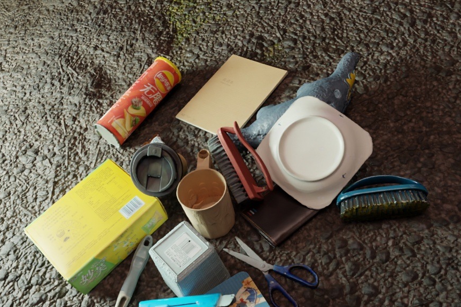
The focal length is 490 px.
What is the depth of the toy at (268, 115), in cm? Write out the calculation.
Edge pixels: (210, 149), (359, 55)
Actual size ≈ 33.1 cm
Apparent size = √((359 − 210)² + (149 − 55)²) = 176 px
Distance from the camera = focal length × actual size / apparent size = 490 × 33.1 / 176 = 92.2 cm
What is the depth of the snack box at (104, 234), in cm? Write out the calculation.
Edge pixels: (63, 278), (153, 197)
Actual size ≈ 22.2 cm
Apparent size = √((153 − 63)² + (278 − 197)²) = 121 px
Distance from the camera = focal length × actual size / apparent size = 490 × 22.2 / 121 = 89.9 cm
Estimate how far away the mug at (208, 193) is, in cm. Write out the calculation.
Edge pixels: (203, 149), (215, 238)
Actual size ≈ 15.8 cm
Apparent size = √((215 − 203)² + (238 − 149)²) = 90 px
Distance from the camera = focal length × actual size / apparent size = 490 × 15.8 / 90 = 86.0 cm
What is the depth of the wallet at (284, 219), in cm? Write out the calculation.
Edge pixels: (273, 245), (317, 210)
Actual size ≈ 9.9 cm
Apparent size = √((317 − 273)² + (245 − 210)²) = 56 px
Distance from the camera = focal length × actual size / apparent size = 490 × 9.9 / 56 = 86.6 cm
